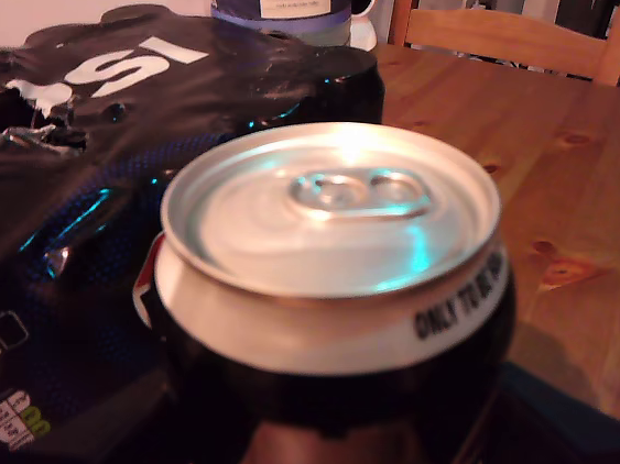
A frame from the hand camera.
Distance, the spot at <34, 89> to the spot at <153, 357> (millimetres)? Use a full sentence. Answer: The direct distance between the spot at <34, 89> and the spot at <153, 357> works out to 181 millimeters.
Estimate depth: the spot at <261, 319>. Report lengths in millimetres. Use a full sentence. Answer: The spot at <261, 319> appears at a camera distance of 63 millimeters.
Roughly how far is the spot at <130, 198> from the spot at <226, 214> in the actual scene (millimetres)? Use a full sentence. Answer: A straight line from the spot at <130, 198> to the spot at <226, 214> would be 141 millimeters long.
